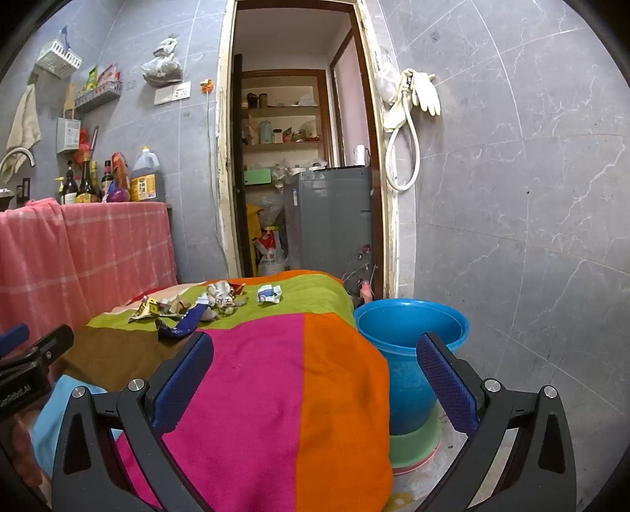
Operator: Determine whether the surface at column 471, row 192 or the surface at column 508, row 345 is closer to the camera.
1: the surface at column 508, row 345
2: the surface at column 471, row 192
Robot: 1
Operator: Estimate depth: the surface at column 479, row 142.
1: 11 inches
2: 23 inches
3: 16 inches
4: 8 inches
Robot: 2
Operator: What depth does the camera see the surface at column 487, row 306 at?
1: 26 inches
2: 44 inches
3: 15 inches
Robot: 1
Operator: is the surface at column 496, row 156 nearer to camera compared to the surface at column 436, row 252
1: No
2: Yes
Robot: 2
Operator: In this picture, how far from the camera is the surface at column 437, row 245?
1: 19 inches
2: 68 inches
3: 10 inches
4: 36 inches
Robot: 4
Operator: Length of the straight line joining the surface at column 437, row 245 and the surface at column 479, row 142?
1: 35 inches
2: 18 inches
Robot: 2
